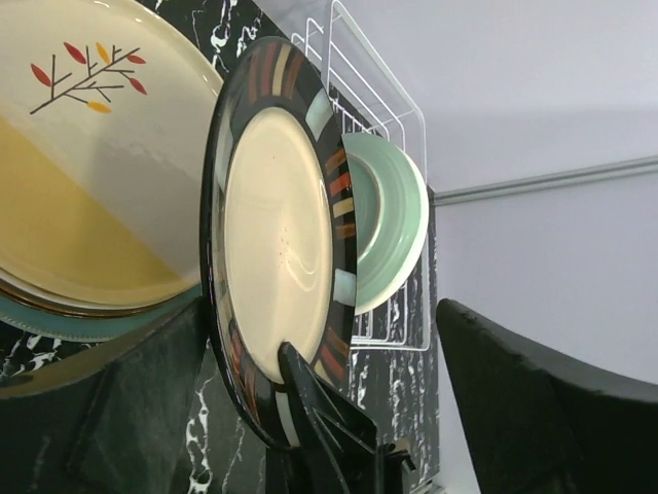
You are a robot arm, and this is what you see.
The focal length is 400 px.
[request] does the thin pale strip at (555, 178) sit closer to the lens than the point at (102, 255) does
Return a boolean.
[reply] False
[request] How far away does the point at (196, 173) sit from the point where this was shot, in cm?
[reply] Roughly 30.5 centimetres.
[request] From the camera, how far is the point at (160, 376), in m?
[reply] Roughly 0.105 metres.
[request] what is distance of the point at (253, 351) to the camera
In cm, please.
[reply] Roughly 20.1 centimetres.
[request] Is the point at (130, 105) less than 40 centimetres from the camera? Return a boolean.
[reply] True
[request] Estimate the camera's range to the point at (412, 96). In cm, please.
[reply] Roughly 69.3 centimetres.
